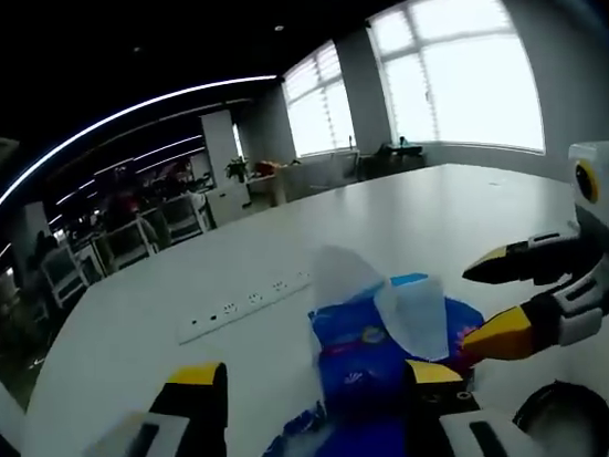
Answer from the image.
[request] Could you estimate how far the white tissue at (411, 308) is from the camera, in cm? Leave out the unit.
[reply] 14.5
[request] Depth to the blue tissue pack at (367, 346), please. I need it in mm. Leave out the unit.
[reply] 131
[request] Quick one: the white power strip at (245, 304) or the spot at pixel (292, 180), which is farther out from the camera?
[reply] spot at pixel (292, 180)
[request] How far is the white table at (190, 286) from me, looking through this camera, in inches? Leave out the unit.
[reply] 17.0
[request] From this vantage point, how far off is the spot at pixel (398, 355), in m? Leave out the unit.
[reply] 0.123
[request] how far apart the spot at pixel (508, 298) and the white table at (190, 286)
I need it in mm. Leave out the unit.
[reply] 549
